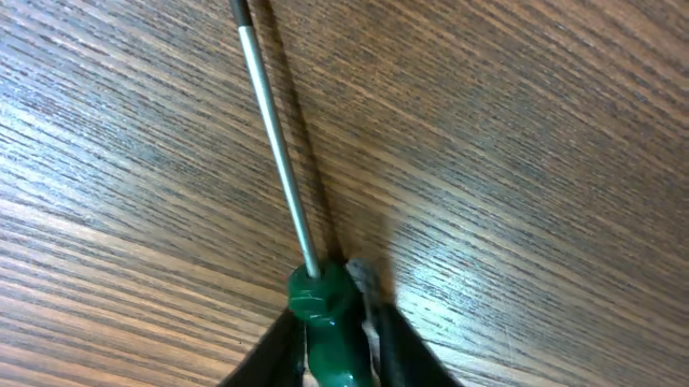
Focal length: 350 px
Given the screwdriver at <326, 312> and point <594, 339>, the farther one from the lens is point <594, 339>.
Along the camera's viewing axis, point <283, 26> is 64 mm out.
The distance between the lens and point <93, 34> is 65 mm.
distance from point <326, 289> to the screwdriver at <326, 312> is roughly 5 mm
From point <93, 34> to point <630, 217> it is 122 mm.
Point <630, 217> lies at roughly 83 mm from the camera.
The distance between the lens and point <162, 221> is 82 mm.
